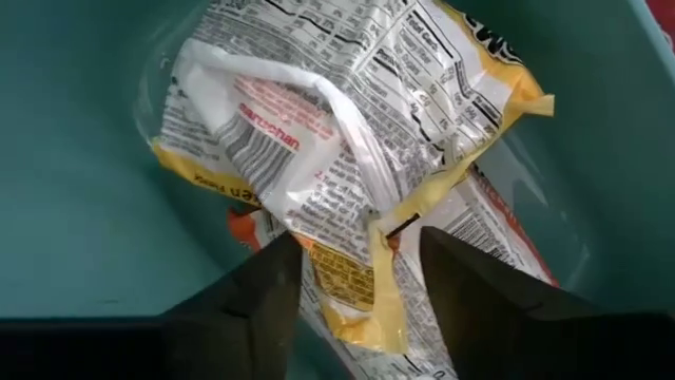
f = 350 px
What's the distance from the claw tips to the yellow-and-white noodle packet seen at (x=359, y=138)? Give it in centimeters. 3.9 cm.
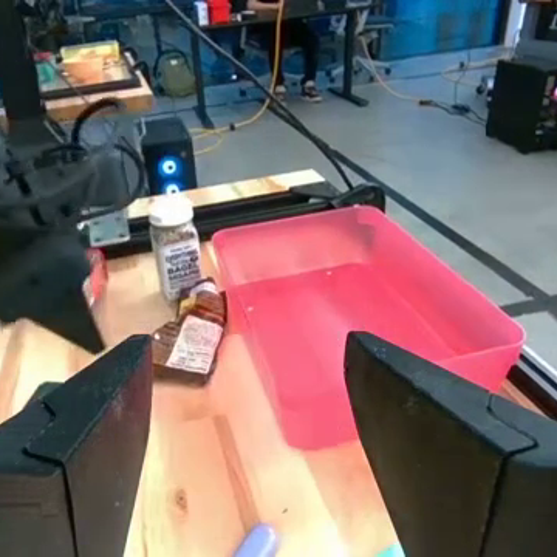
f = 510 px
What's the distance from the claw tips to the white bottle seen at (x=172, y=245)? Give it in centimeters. 41.6 cm.
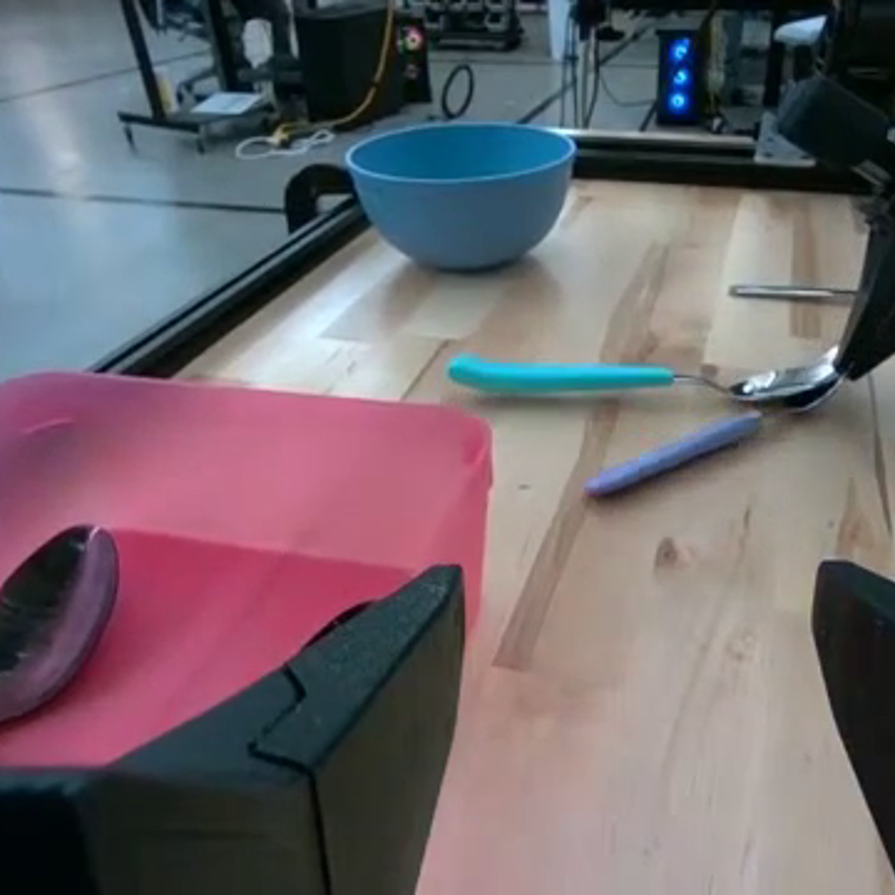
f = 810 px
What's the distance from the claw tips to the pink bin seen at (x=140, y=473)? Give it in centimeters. 26.4 cm.
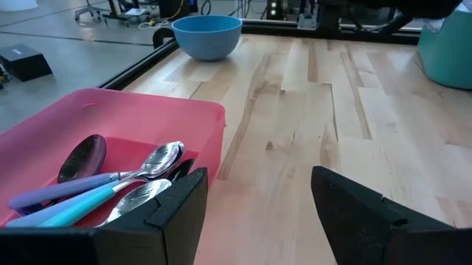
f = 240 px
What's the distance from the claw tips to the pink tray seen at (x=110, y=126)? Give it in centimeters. 26.2 cm.
